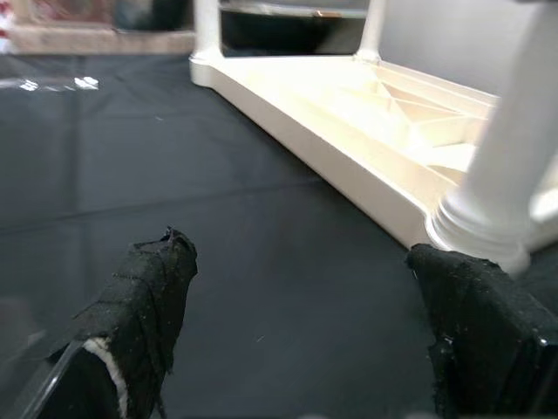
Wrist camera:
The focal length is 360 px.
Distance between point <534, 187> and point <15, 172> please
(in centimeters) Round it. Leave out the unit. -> 37
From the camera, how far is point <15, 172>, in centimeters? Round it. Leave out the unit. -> 29
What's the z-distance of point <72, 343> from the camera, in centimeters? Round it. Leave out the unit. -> 6
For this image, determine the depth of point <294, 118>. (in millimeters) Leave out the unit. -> 348
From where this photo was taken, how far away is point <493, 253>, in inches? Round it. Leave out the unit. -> 8
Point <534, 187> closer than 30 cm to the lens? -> Yes
